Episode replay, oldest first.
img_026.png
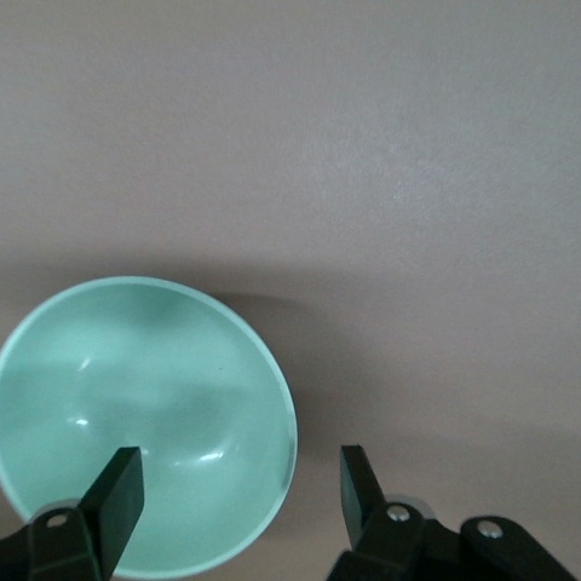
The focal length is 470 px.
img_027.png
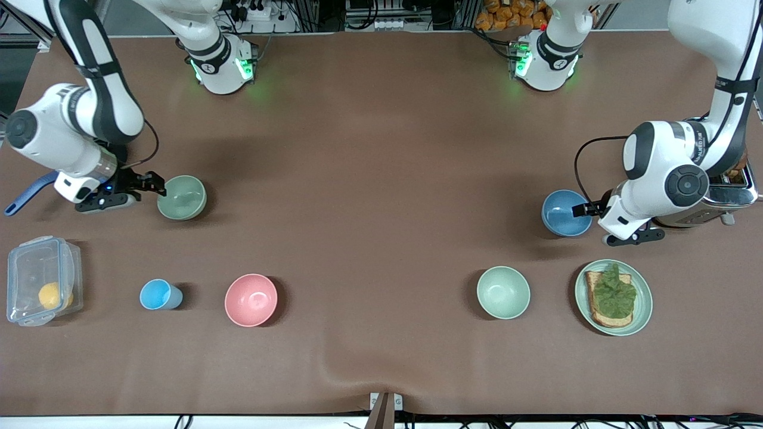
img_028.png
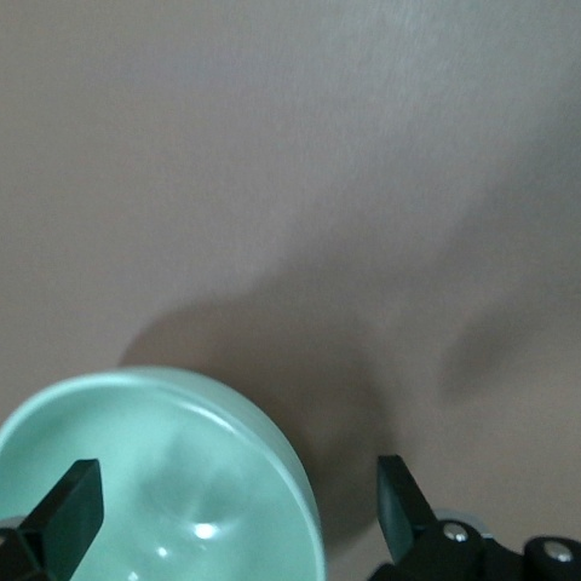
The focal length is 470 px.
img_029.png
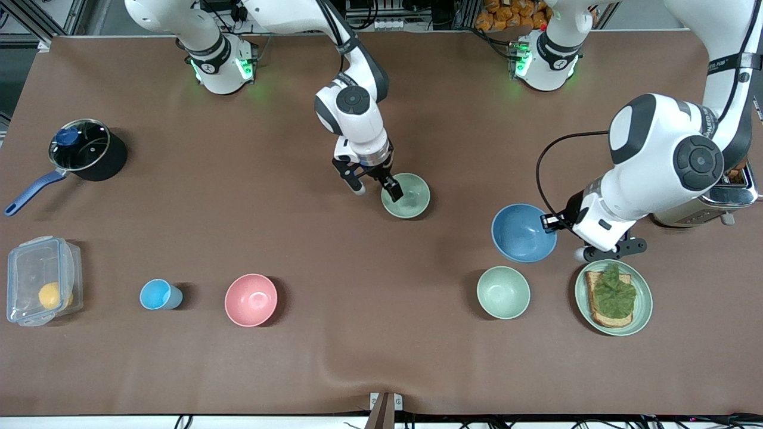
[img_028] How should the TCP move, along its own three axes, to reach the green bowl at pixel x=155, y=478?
Left 4.2 cm, down 2.9 cm and forward 4.4 cm
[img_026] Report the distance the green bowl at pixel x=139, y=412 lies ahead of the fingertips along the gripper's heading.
8.5 cm
